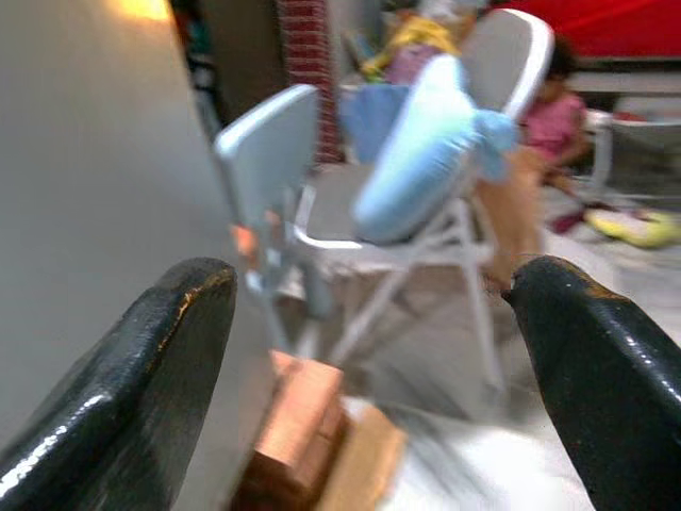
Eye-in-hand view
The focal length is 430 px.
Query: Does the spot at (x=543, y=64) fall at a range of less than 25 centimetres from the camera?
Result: No.
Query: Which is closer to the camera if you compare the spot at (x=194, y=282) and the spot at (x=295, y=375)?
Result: The spot at (x=194, y=282).
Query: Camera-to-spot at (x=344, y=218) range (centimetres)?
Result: 87.4 centimetres.
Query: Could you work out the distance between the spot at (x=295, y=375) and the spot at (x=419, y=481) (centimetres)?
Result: 31.7 centimetres.
